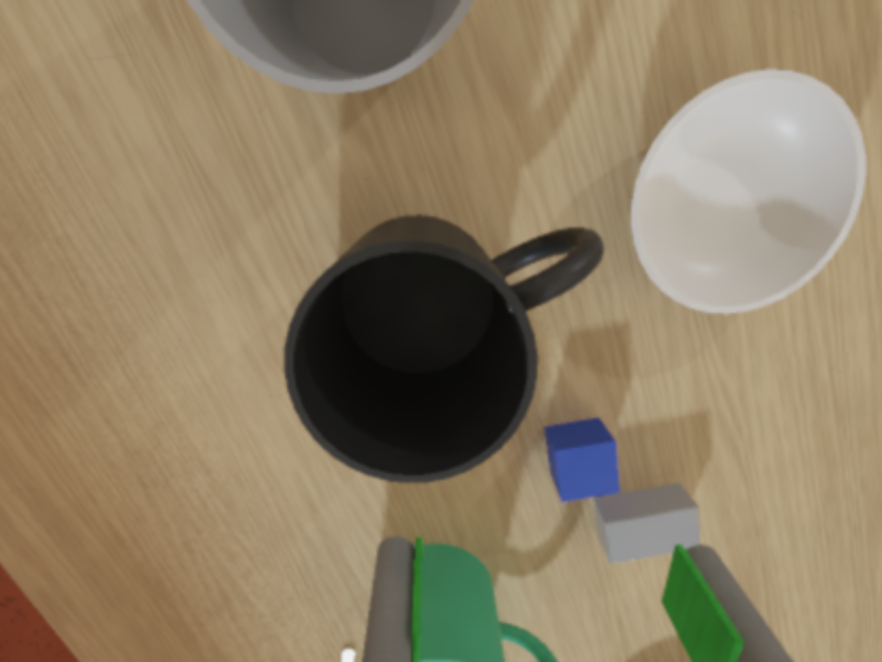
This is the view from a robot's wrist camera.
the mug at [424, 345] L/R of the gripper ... left
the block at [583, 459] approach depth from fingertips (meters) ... 0.11
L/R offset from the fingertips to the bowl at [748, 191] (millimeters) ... 107 to the right
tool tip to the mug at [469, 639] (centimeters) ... 12
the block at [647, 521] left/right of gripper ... right
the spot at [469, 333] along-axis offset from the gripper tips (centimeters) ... 14
